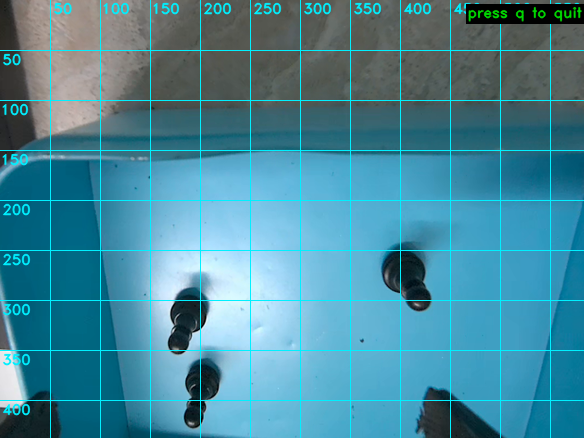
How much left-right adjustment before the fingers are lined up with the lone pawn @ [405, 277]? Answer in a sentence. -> That's 6.3 centimeters right.
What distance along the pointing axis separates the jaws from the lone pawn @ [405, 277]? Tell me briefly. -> Around 4.7 centimeters to go.
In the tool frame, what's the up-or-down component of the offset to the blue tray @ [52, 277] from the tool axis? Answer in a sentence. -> Shift 1.1 centimeters up to line up.
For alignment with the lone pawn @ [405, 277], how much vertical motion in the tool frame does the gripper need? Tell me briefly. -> About 0.3 centimeters up.
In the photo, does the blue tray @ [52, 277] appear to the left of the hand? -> yes
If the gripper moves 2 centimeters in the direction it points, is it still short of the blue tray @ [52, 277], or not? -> yes
